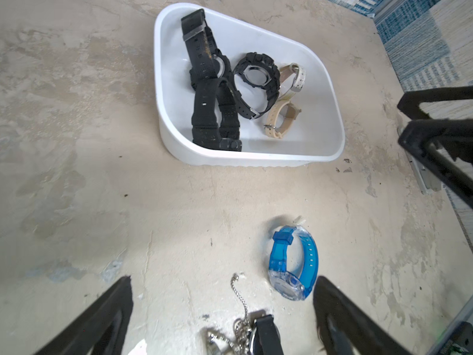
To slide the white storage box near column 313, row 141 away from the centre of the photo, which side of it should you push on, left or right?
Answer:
left
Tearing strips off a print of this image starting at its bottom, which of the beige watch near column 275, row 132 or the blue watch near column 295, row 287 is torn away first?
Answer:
the blue watch
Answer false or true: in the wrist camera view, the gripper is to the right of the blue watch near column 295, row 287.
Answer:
false
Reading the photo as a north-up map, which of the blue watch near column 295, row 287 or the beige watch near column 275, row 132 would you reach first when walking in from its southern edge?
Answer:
the blue watch
